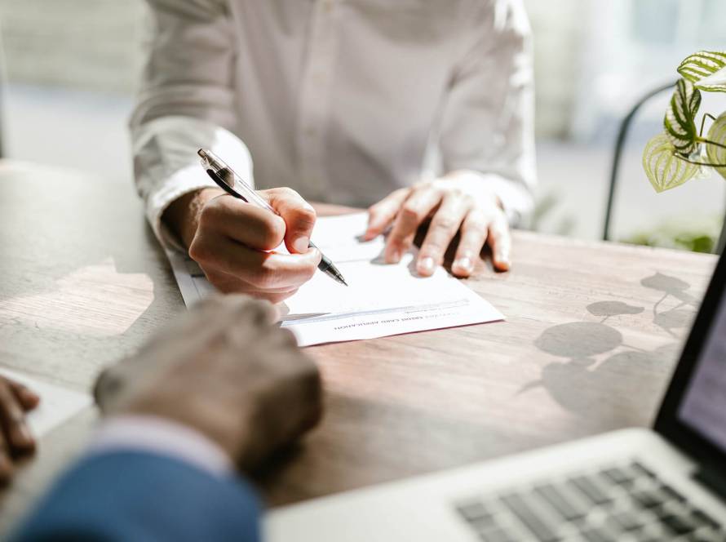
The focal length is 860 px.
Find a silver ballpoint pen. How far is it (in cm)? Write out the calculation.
Pixel: (252, 197)
Opposite edges: (198, 150), (347, 284)
Apparent size = √((347 - 198)² + (284 - 150)²) = 200 px
Real size ≈ 14.2 cm
Distance from the camera = focal length × real size / apparent size = 860 × 14.2 / 200 = 61.1 cm
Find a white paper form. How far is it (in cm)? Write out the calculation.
Pixel: (365, 291)
Opposite edges: (174, 274), (500, 313)
Apparent size = √((500 - 174)² + (313 - 274)²) = 328 px
Real size ≈ 23.6 cm
Distance from the camera = focal length × real size / apparent size = 860 × 23.6 / 328 = 61.9 cm
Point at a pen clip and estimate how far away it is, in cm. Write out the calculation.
Pixel: (225, 185)
Opposite edges: (206, 170), (248, 202)
Apparent size = √((248 - 206)² + (202 - 170)²) = 53 px
Real size ≈ 3.8 cm
Distance from the camera = focal length × real size / apparent size = 860 × 3.8 / 53 = 61.7 cm
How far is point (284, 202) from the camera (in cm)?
61.1
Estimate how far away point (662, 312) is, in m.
0.619
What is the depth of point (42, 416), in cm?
47.9
